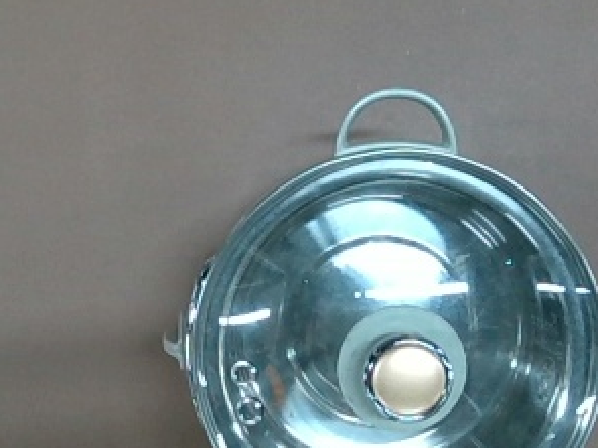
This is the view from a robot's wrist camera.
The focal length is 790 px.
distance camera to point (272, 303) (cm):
55.9
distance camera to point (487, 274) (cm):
54.5
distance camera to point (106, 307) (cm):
58.5
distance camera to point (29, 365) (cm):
58.6
